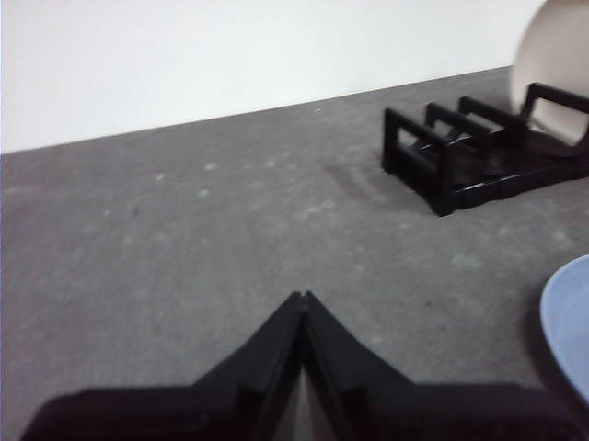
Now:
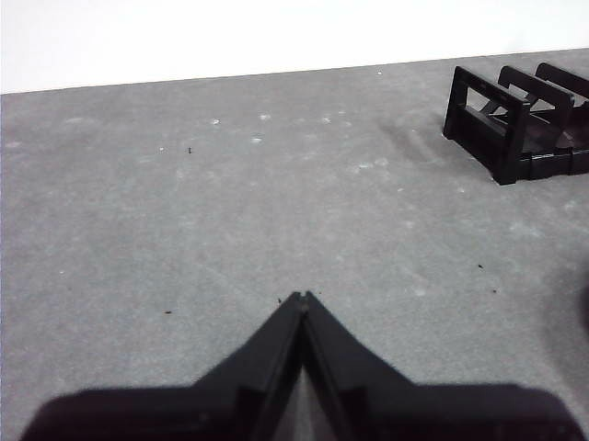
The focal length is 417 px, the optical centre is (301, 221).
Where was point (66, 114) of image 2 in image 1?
[3, 183]
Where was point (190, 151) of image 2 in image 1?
[136, 212]
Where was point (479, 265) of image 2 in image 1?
[428, 304]
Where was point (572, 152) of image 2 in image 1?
[500, 179]
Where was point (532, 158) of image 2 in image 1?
[464, 189]
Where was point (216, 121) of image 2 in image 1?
[161, 176]
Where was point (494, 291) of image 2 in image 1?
[444, 329]
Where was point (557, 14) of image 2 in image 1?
[474, 39]
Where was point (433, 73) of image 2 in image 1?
[367, 105]
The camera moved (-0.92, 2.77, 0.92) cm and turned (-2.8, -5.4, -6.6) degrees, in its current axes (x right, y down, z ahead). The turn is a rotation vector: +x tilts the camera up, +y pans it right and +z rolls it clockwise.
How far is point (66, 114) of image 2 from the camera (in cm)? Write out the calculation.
Match in image 1: (3, 183)
Lens distortion: small
Without the rotation = (3, 183) rotated by (2.8, 5.4, 6.6) degrees = (64, 135)
Disparity in y = 135 - 114 = 21 px
Pixels from centre = 135 - 221 = -86 px
Depth = (focal length × move down - pixels from centre × move ahead) / disparity = (417 × 2.77 - (-86) × 0.92) / 21 = (1155.09 - (-79.12)) / 21 = 1234.21 / 21 = 58.8 cm
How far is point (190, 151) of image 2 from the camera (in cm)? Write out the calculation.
Match in image 1: (136, 212)
Lens distortion: small
Without the rotation = (136, 212) rotated by (2.8, 5.4, 6.6) degrees = (183, 176)
Disparity in y = 176 - 151 = 25 px
Pixels from centre = 176 - 221 = -45 px
Depth = (focal length × move down - pixels from centre × move ahead) / disparity = (417 × 2.77 - (-45) × 0.92) / 25 = (1155.09 - (-41.4)) / 25 = 1196.49 / 25 = 47.9 cm
